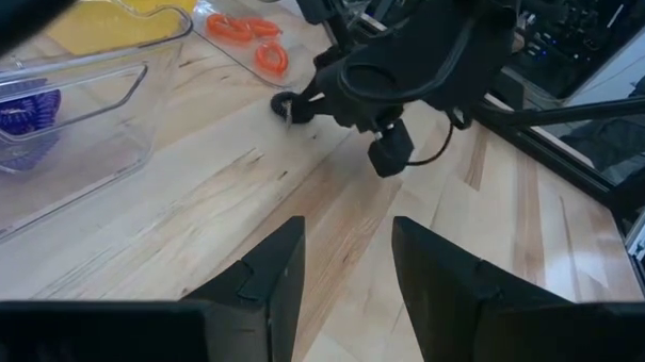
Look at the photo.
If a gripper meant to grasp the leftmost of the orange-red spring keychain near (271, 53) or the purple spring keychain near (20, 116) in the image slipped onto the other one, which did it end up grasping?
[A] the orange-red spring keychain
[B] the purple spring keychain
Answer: A
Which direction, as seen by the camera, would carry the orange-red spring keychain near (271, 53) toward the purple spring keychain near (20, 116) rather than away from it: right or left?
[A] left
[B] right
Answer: A
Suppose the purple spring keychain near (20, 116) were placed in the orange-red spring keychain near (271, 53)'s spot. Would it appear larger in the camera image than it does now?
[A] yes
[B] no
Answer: B
